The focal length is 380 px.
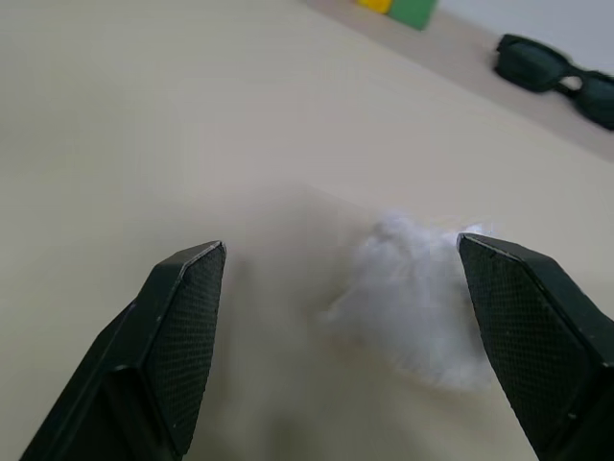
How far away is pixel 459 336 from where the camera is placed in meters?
0.097

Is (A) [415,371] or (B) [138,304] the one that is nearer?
(B) [138,304]

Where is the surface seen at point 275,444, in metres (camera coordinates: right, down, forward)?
(-0.008, 0.052, 0.090)

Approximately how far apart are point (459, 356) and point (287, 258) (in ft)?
0.200

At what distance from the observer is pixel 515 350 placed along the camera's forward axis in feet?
0.242

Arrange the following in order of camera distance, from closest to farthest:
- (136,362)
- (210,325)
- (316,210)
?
1. (136,362)
2. (210,325)
3. (316,210)

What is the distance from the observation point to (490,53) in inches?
15.52

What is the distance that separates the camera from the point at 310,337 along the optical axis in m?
0.108

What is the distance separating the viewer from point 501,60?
348mm

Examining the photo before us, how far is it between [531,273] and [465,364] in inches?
1.48

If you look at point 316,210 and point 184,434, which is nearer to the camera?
point 184,434

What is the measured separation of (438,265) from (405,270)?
11 mm

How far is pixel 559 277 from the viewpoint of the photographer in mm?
69

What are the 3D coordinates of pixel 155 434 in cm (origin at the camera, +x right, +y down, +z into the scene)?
(-2.5, 3.5, 6.2)

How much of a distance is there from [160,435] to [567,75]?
41.6 centimetres

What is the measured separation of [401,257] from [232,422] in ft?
0.209

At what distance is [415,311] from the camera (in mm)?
104

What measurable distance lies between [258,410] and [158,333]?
44 millimetres

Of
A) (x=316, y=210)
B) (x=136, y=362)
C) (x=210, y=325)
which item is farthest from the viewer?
(x=316, y=210)

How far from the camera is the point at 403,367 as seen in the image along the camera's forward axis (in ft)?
0.336

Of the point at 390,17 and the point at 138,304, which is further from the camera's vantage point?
the point at 390,17

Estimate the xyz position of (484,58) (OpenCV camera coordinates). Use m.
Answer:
(0.179, -0.172, 0.379)

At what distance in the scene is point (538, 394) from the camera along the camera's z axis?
0.067 meters
